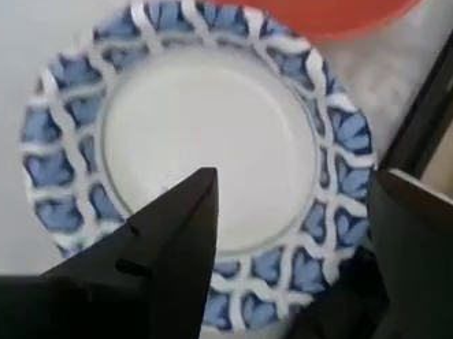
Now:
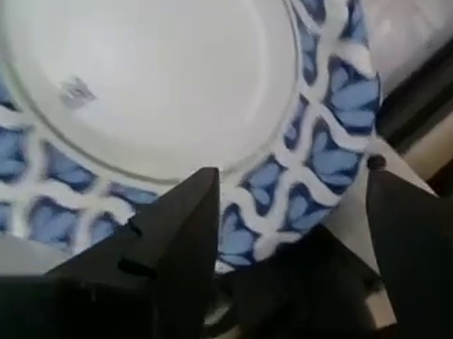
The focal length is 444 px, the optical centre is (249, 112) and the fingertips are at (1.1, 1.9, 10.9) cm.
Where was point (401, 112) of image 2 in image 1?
[407, 145]
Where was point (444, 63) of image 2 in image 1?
[423, 101]
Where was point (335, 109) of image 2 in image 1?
[342, 142]
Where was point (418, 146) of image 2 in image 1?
[430, 169]
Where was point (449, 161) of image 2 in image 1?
out of view
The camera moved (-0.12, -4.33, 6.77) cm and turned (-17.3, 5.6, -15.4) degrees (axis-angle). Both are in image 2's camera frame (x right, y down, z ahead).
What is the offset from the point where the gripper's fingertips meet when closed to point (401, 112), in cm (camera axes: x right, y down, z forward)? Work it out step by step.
Match in image 1: (407, 145)
Lens distortion: small
Corrected for the turn = (407, 145) rotated by (17.3, -5.6, 15.4) degrees = (365, 47)
Shift in y = 47 - 112 = -65 px
Pixels from centre = 47 - 112 = -65 px
Depth = (focal length * move down - pixels from centre * move ahead) / shift = (444 * (-4.33) - (-65) * 6.77) / (-65) = (-1922.52 - (-440.05)) / (-65) = -1482.47 / (-65) = 22.8 cm
Right of the camera = (x - centre x) * depth / focal length = (401 - 249) * 22.8 / 444 = 7.8 cm
Down from the camera = (y - centre y) * depth / focal length = (112 - 112) * 22.8 / 444 = 0.0 cm
From the fingertips = (right, down, depth) - fingertips = (7.8, 0.0, 22.8) - (1.1, 1.9, 10.9) = (6.7, -1.9, 11.9) cm
Between the fingers? no
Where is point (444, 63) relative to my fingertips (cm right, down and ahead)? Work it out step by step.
Match in image 1: (423, 101)
Lens distortion: small
Corrected for the turn = (423, 101) rotated by (17.3, -5.6, 15.4) degrees = (395, 8)
Shift in y = 8 - 63 = -55 px
Pixels from centre = 8 - 112 = -104 px
Depth = (focal length * move down - pixels from centre * move ahead) / shift = (444 * (-4.33) - (-104) * 6.77) / (-55) = (-1922.52 - (-704.08)) / (-55) = -1218.44 / (-55) = 22.2 cm
Right of the camera = (x - centre x) * depth / focal length = (444 - 249) * 22.2 / 444 = 9.8 cm
Down from the camera = (y - centre y) * depth / focal length = (63 - 112) * 22.2 / 444 = -2.4 cm
From the fingertips = (right, down, depth) - fingertips = (9.8, -2.4, 22.2) - (1.1, 1.9, 10.9) = (8.7, -4.3, 11.3) cm
Between the fingers? no
